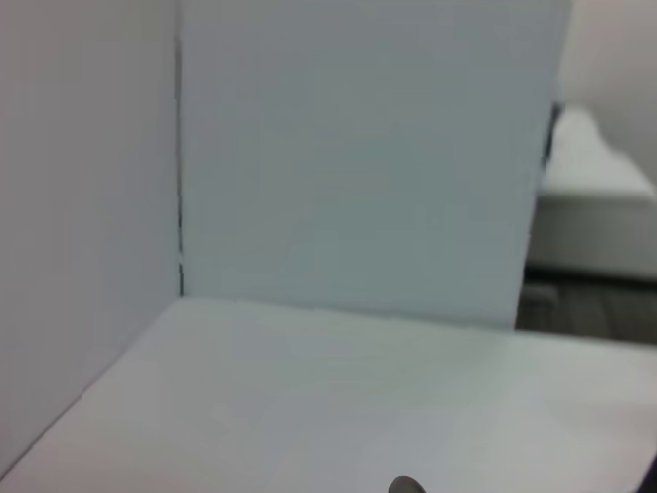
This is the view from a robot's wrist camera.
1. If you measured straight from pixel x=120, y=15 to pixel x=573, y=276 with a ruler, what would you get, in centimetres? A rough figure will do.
My estimate is 179 centimetres.
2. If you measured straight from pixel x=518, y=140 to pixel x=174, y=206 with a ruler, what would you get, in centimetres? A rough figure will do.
My estimate is 37 centimetres.
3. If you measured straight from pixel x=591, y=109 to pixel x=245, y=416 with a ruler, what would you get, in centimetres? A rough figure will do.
My estimate is 167 centimetres.
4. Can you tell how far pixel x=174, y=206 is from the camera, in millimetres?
Its depth is about 803 millimetres.
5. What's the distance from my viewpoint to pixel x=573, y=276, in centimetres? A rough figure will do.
216 centimetres.
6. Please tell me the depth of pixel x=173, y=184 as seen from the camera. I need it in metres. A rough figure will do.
Approximately 0.79 metres.
